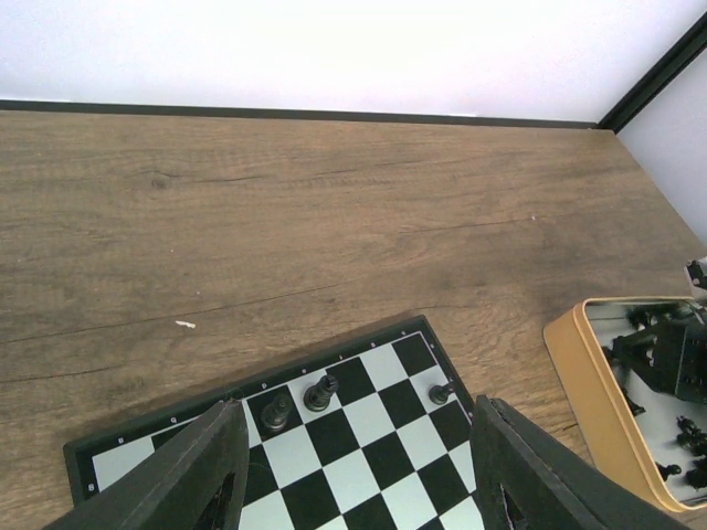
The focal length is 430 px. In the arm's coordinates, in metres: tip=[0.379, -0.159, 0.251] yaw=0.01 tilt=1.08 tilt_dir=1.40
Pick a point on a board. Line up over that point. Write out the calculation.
Board: at (365, 464)
Where the gripper would land: (248, 520)
Gap right in the picture: about 0.076 m
Gap up in the picture: about 0.036 m
Picture right, in the arm's axes = (cos(yaw), sin(yaw)) = (cos(0.01), sin(0.01)) = (1.000, 0.010)
Picture up, in the arm's axes = (-sin(yaw), cos(yaw)) = (-0.010, 1.000)
Move = gap right * picture right + gap up * picture up = 0.076 * (1.000, 0.010) + 0.036 * (-0.010, 1.000) = (0.076, 0.037) m
New position = tip + move = (0.379, -0.159) + (0.076, 0.037) = (0.455, -0.122) m
Length of the move = sqrt(0.076^2 + 0.037^2) = 0.085 m
Already lined up (within 0.02 m)? 0.085 >= 0.02, so no
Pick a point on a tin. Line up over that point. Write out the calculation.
Tin: at (570, 364)
Where the gripper would land: (248, 520)
Gap right in the picture: about 0.283 m
Gap up in the picture: about 0.134 m
Picture right, in the arm's axes = (cos(yaw), sin(yaw)) = (cos(0.01), sin(0.01)) = (1.000, 0.010)
Picture up, in the arm's axes = (-sin(yaw), cos(yaw)) = (-0.010, 1.000)
Move = gap right * picture right + gap up * picture up = 0.283 * (1.000, 0.010) + 0.134 * (-0.010, 1.000) = (0.282, 0.137) m
New position = tip + move = (0.379, -0.159) + (0.282, 0.137) = (0.661, -0.022) m
Length of the move = sqrt(0.282^2 + 0.137^2) = 0.314 m
Already lined up (within 0.02 m)? 0.314 >= 0.02, so no
